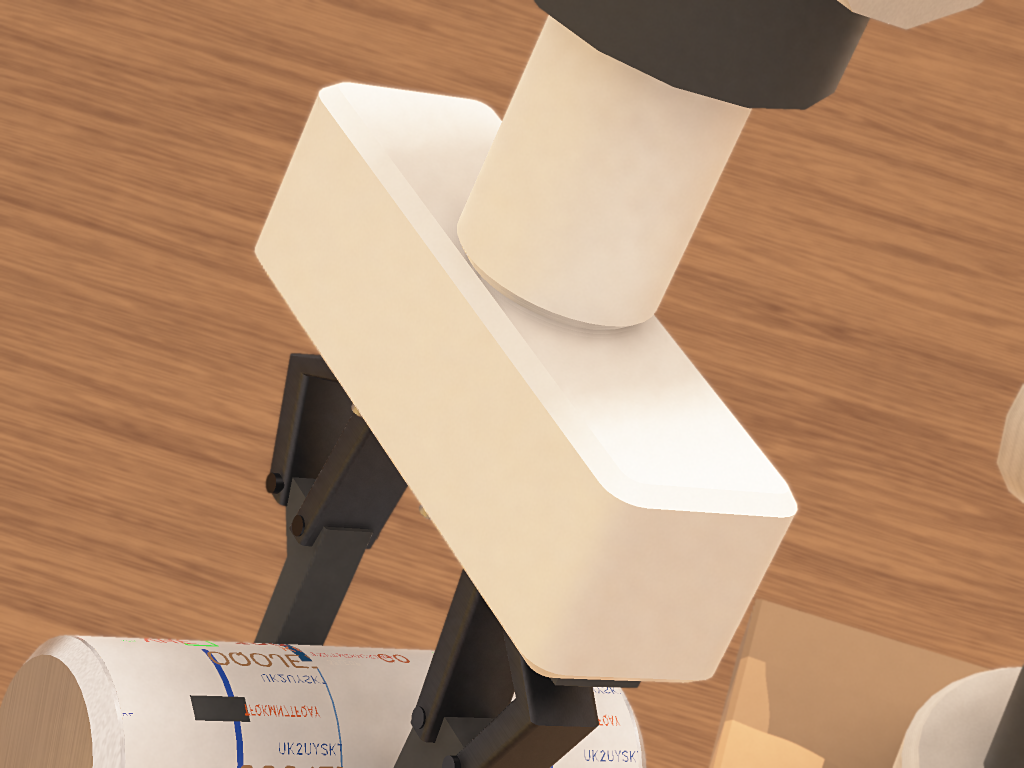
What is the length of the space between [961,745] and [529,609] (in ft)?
1.461

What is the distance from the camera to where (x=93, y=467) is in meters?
2.119

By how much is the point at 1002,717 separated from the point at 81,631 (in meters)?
0.986

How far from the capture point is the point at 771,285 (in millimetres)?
2395

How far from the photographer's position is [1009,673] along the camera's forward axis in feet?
3.763

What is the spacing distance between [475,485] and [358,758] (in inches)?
3.22

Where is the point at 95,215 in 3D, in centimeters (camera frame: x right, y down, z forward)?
(-25.4, -10.3, 230.2)

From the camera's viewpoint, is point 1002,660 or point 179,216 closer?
point 1002,660

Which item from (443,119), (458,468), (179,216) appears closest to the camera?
(458,468)

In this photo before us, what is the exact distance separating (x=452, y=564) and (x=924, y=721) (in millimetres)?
1009

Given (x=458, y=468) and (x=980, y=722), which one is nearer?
(x=458, y=468)

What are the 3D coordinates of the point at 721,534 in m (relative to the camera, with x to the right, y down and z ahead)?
(0.038, 0.028, 0.692)

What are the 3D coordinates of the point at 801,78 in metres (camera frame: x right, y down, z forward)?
(0.053, -0.056, 0.689)

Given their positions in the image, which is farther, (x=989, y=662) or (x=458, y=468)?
(x=989, y=662)

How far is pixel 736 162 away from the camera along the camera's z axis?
2.496 metres

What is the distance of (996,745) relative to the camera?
1103 mm

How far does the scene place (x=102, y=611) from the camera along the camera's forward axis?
2.028 meters

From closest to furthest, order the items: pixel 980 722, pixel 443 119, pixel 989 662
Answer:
1. pixel 443 119
2. pixel 980 722
3. pixel 989 662

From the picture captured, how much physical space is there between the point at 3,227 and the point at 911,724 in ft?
4.068

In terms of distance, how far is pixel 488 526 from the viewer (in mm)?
709

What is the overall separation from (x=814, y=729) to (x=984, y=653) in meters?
1.013

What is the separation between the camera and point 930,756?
1.110m

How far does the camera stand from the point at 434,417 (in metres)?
0.728
